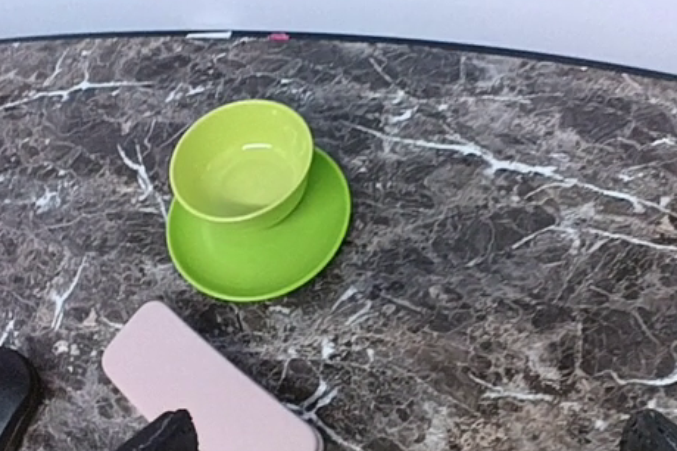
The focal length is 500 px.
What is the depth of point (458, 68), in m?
0.50
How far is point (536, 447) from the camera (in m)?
0.30
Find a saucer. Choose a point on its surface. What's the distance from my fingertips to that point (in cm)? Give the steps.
Where the fingertips would meet: at (409, 447), depth ≈ 9.4 cm
Saucer: at (233, 260), depth ≈ 37.2 cm
Forward = object depth - fingertip depth = 37.2 - 9.4 = 27.8 cm
Right of the fingertips ≈ -13.5 cm
Down from the fingertips ≈ 0.1 cm
Distance = sqrt(forward^2 + right^2 + down^2) = sqrt(27.8^2 + (-13.5)^2 + 0.1^2) = 30.9 cm
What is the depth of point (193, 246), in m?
0.37
